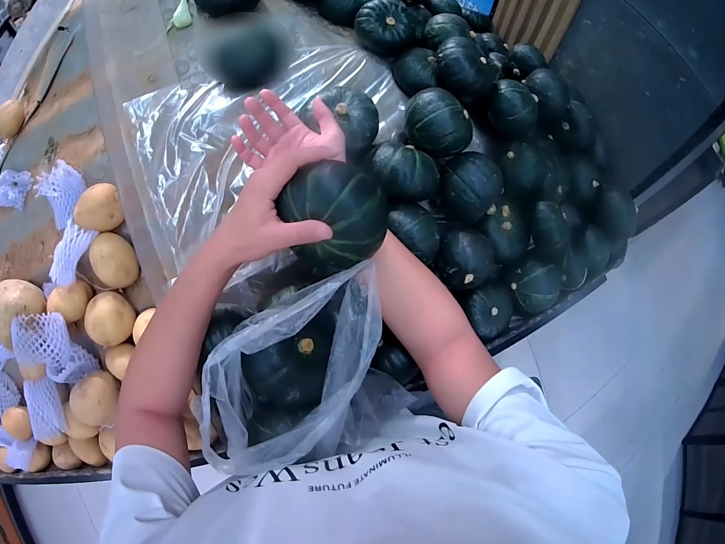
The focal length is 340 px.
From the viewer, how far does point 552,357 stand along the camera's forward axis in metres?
1.356

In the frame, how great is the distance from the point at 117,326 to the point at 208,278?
185 mm

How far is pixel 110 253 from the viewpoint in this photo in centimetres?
32.3

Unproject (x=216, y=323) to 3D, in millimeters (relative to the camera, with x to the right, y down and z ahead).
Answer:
(-153, 56, 328)

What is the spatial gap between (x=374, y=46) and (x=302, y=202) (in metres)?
0.322

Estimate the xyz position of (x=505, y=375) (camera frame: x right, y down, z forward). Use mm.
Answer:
(128, 89, 267)

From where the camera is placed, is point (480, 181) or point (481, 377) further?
point (480, 181)

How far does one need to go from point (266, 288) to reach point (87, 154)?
0.334 metres

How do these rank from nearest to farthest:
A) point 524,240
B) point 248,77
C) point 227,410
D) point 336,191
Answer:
point 336,191 → point 227,410 → point 248,77 → point 524,240

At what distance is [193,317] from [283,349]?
9.0 cm

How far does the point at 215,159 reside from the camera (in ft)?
1.262

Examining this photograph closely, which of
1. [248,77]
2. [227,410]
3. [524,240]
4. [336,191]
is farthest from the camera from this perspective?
[524,240]

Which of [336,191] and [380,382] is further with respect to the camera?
[380,382]

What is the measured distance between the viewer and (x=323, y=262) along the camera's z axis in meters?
0.290

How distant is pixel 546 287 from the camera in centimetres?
45.6

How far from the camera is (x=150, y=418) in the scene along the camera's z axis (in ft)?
0.820

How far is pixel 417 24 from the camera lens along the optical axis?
46.4 cm

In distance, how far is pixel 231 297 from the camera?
15.70 inches

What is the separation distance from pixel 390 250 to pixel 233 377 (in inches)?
7.96

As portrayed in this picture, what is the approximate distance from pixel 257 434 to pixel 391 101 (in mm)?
457

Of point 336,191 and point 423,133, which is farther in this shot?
point 423,133

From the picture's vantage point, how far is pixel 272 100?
13.03 inches

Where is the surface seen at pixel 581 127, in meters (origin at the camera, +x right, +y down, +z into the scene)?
(0.406, -0.251, 0.469)
